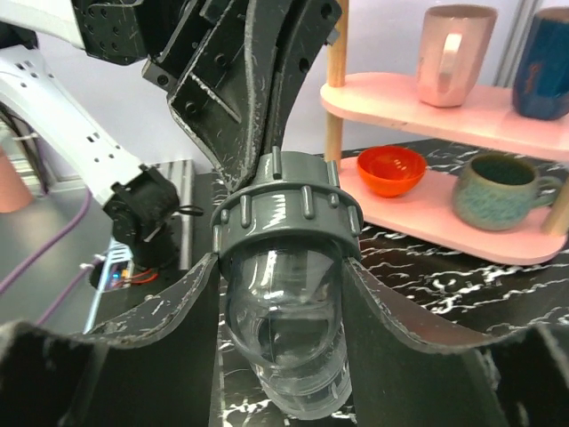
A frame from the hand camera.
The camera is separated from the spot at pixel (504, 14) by 700 mm.
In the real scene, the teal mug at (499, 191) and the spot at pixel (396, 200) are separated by 158 mm, point to point.
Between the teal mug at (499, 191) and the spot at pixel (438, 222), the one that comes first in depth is the teal mug at (499, 191).
